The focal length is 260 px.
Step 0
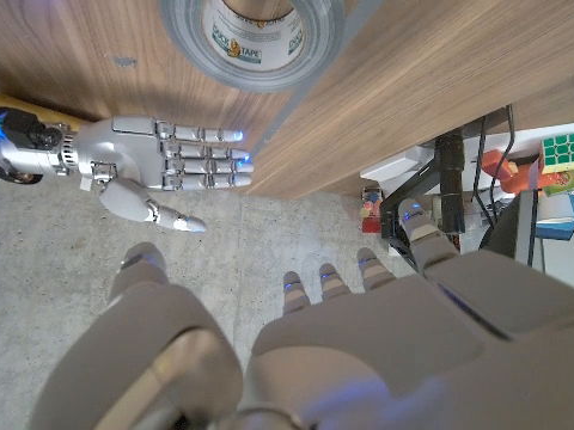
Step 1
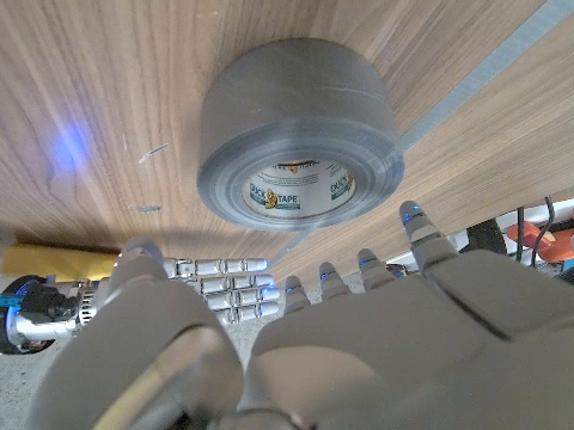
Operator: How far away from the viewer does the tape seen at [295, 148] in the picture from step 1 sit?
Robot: 5.7 inches.
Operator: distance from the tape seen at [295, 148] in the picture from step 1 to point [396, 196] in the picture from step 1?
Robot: 8.4 inches.
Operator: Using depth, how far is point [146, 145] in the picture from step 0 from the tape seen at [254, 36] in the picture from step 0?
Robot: 7.1 inches.
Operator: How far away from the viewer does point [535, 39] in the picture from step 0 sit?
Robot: 10.7 inches.
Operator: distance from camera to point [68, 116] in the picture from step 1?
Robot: 7.0 inches.
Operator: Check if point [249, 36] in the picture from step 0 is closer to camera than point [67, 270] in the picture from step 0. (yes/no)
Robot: Yes.
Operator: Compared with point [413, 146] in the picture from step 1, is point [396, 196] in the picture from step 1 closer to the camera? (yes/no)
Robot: No.
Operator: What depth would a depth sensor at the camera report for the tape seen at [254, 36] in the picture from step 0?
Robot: 10.0 inches.
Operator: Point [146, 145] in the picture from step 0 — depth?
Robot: 13.1 inches.
